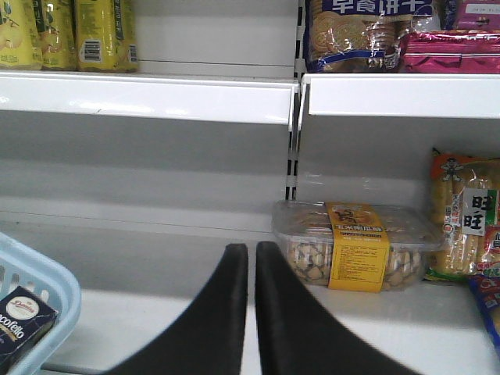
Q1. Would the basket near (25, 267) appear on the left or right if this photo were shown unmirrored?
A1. Left

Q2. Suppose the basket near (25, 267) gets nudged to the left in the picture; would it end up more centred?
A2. No

